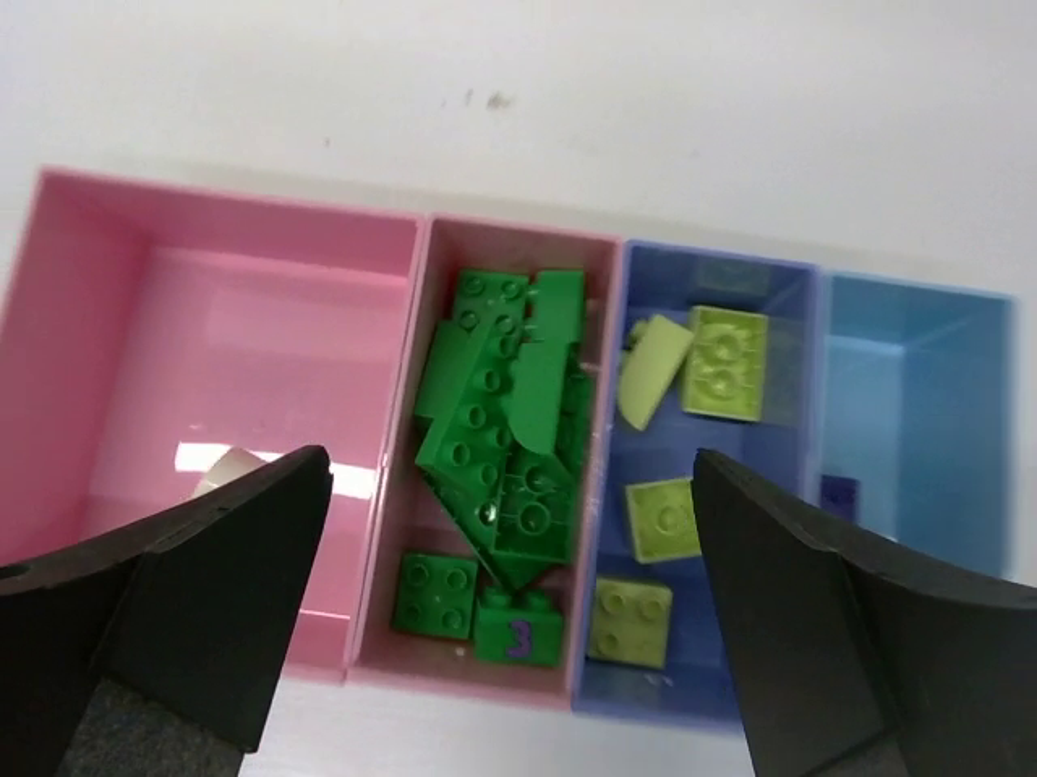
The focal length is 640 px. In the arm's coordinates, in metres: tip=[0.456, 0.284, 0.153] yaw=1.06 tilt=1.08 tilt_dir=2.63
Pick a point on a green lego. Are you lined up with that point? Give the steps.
Green lego: pixel (632, 607)
Where the gripper would land, going straight down: (523, 486)
Error right in the image: about 0.045 m
Error up in the image: about -0.048 m
Image right, in the arm's axes = (cos(yaw), sin(yaw)) = (cos(1.06), sin(1.06)) = (0.489, 0.872)
Image up, in the arm's axes = (-sin(yaw), cos(yaw)) = (-0.872, 0.489)
Move = error right * image right + error up * image up = 0.045 * (0.489, 0.872) + (-0.048) * (-0.872, 0.489) = (0.064, 0.016) m
Goal = tip + move = (0.456, 0.284) + (0.064, 0.016) = (0.520, 0.300) m
Distance to move = sqrt(0.064^2 + 0.016^2) = 0.066 m
Lined up (within 0.02 m)? 0.066 >= 0.02, so no
